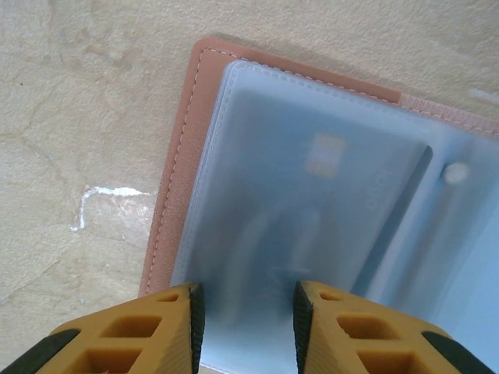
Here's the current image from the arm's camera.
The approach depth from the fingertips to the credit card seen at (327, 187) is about 0.009 metres.
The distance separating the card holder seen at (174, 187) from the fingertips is 0.042 metres.
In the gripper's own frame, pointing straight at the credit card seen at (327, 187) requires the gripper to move up.
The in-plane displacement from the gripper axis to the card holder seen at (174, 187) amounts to 0.025 metres to the left and 0.027 metres up.
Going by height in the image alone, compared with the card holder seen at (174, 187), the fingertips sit lower.
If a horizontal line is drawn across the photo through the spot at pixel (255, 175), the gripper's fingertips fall below it.
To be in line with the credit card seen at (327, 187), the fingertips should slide 0.022 metres to the right.
